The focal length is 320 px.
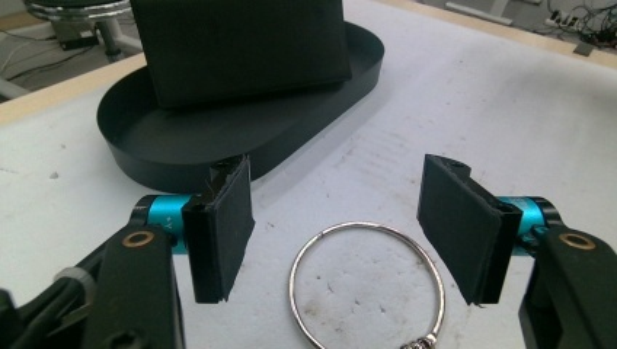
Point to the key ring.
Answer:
[367,284]

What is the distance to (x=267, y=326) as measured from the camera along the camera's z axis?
0.160 m

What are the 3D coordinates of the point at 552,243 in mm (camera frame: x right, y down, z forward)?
(51, 15, 65)

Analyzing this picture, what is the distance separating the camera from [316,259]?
189mm

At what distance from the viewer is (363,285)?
178 mm

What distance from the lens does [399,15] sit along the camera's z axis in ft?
1.609

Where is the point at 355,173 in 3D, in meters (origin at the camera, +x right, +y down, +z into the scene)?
(0.037, 0.001, 0.241)

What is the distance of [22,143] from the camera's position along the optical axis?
9.79 inches

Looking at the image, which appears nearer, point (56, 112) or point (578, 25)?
point (56, 112)

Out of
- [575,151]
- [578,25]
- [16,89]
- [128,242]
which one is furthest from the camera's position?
[578,25]

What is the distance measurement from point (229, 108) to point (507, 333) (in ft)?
0.861

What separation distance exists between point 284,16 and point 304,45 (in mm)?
32

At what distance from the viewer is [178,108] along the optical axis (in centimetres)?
28.4

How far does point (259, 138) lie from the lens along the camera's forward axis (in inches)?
10.40

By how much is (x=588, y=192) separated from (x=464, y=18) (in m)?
0.409

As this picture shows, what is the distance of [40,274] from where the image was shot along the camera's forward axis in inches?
6.85

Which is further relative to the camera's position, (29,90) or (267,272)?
(29,90)

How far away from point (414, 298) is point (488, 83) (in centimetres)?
28.6
